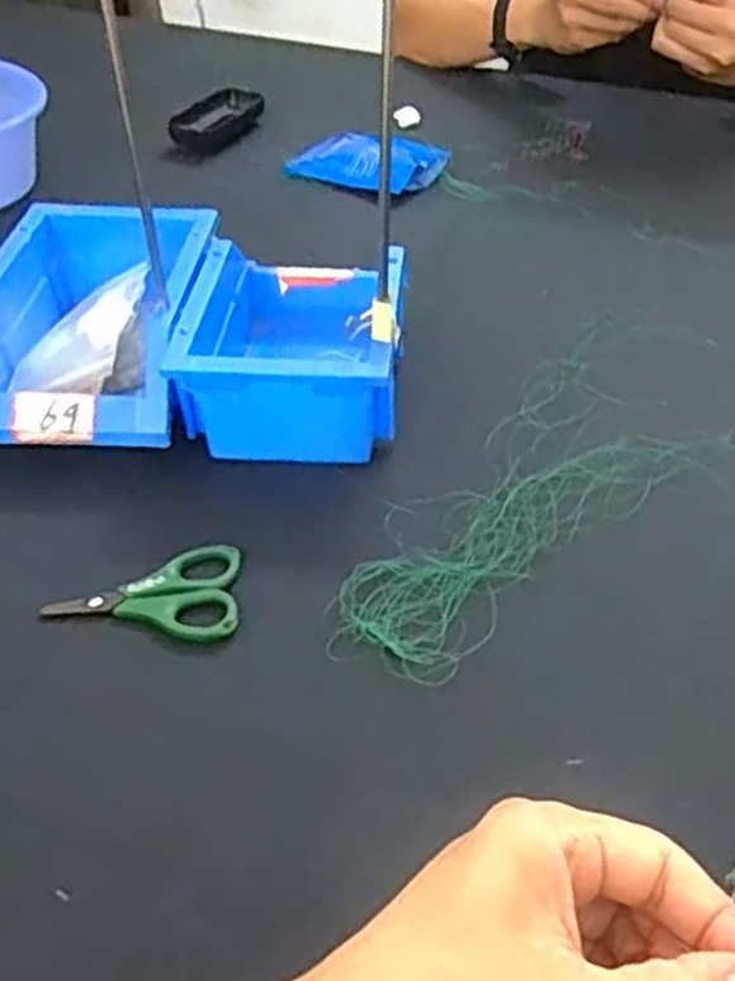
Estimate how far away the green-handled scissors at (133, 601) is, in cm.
47.0
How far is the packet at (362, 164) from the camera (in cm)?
83.3
